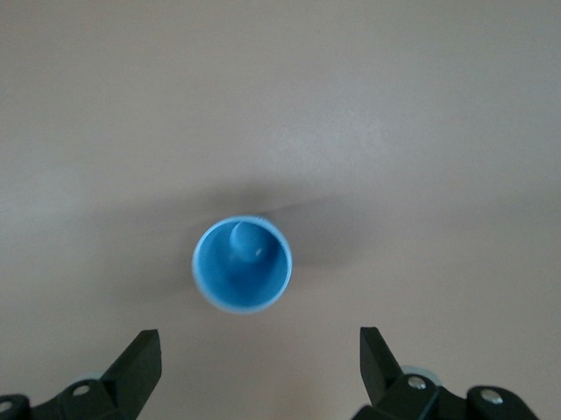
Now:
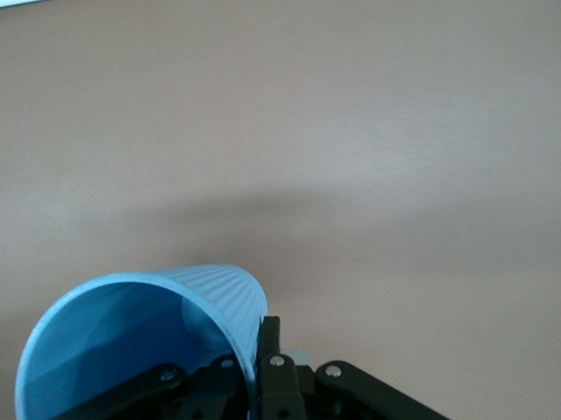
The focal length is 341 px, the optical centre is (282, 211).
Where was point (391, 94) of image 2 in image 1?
[272, 74]
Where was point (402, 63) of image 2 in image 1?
[281, 42]
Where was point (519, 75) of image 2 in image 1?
[390, 52]
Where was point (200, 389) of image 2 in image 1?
on the gripper
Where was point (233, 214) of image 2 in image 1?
[128, 198]
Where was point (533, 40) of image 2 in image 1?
[400, 19]
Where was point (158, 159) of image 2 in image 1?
[47, 146]
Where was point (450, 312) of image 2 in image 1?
[342, 281]
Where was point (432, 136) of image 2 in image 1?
[314, 113]
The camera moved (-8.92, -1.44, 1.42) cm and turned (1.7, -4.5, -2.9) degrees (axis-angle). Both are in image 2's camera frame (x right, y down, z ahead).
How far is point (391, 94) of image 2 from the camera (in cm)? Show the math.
In image 1: (272, 74)
Lens distortion: small
Corrected for the turn = (272, 74) rotated by (-1.7, 4.5, 2.9) degrees = (305, 86)
Disparity in x = 305 − 391 = -86 px
Pixels from centre = 305 − 282 = 23 px
Depth = (focal length × move right − pixels from centre × move ahead) ÷ disparity = (341 × (-8.92) − 23 × 1.42) ÷ (-86) = (-3041.72 − 32.66) ÷ (-86) = -3074.38 ÷ (-86) = 35.7 cm
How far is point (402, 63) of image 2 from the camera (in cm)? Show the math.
In image 1: (281, 42)
Lens distortion: small
Corrected for the turn = (281, 42) rotated by (-1.7, 4.5, 2.9) degrees = (316, 55)
Disparity in x = 316 − 402 = -86 px
Pixels from centre = 316 − 282 = 34 px
Depth = (focal length × move right − pixels from centre × move ahead) ÷ disparity = (341 × (-8.92) − 34 × 1.42) ÷ (-86) = (-3041.72 − 48.28) ÷ (-86) = -3090 ÷ (-86) = 35.9 cm
